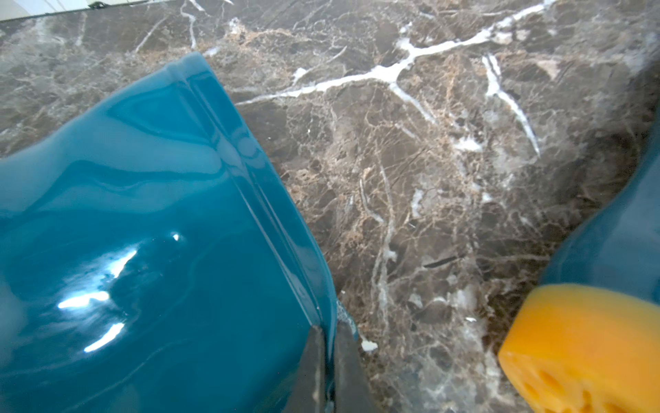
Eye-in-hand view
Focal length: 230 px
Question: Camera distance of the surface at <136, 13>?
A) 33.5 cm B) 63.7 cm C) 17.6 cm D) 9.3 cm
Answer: C)

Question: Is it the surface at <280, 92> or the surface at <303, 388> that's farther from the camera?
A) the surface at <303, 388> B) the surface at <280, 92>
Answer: B)

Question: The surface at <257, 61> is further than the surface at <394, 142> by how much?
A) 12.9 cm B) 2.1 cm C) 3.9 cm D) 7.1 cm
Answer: B)

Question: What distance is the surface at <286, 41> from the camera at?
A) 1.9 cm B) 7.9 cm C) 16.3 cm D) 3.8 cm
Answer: C)

